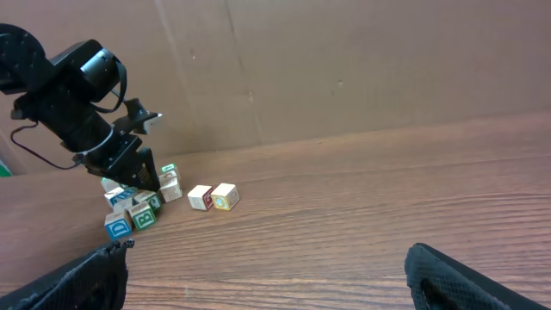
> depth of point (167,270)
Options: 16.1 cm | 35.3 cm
35.3 cm
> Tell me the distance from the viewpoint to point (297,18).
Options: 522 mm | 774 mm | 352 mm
522 mm
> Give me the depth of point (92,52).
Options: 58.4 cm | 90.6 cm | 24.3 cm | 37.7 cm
37.7 cm
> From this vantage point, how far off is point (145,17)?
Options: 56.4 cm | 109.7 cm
56.4 cm
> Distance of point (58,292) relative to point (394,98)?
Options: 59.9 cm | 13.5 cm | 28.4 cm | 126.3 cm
59.9 cm
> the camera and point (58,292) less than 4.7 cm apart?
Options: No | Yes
No
